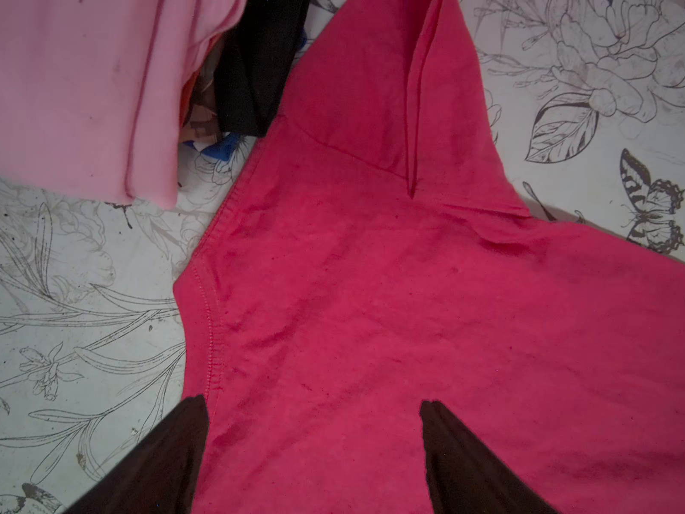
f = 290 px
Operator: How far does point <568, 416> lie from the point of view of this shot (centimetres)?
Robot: 24.3
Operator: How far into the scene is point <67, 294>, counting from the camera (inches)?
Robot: 7.3
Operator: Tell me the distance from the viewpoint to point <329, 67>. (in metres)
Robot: 0.210
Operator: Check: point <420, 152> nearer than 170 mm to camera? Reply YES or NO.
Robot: NO
